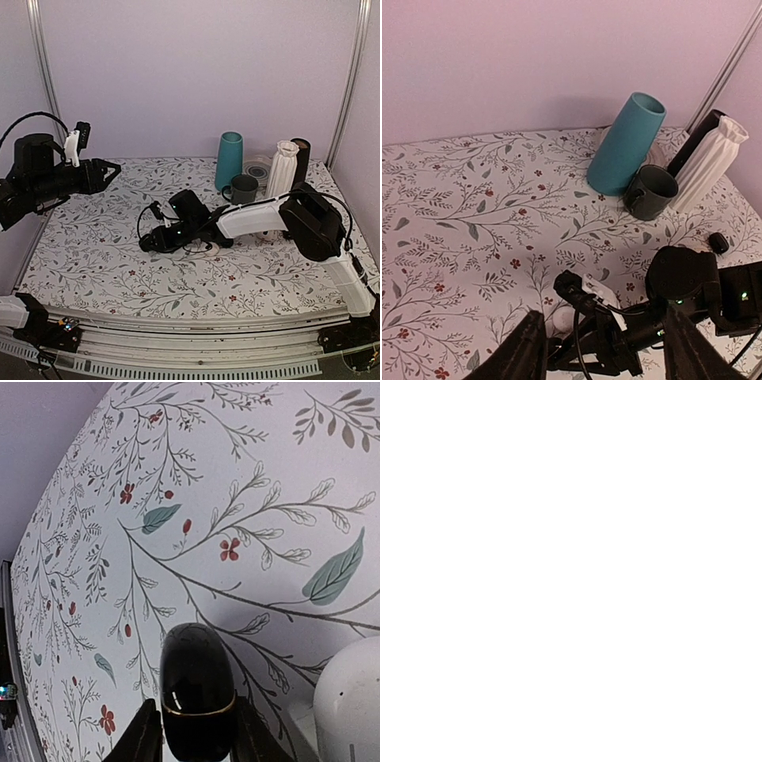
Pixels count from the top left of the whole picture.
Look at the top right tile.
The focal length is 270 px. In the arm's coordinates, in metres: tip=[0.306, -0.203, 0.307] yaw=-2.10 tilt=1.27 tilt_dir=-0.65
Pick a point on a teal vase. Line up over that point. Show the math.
Teal vase: pixel (626, 144)
Where the gripper would land: (524, 376)
Gap right in the picture ≈ 0.097 m
Gap up in the picture ≈ 0.369 m
Picture right, in the arm's axes = (cos(yaw), sin(yaw)) = (cos(-2.10), sin(-2.10)) = (-0.505, -0.863)
Picture up, in the arm's axes = (-sin(yaw), cos(yaw)) = (0.863, -0.505)
Move = gap right × picture right + gap up × picture up = 0.097 × (-0.505, -0.863) + 0.369 × (0.863, -0.505) = (0.269, -0.270) m
Goal = tip + move = (0.306, -0.203) + (0.269, -0.270) = (0.575, -0.473) m
Distance to move = √(0.269² + (-0.270)²) = 0.381 m
Lined up before the move (within 0.02 m)? 0.381 ≥ 0.02, so no
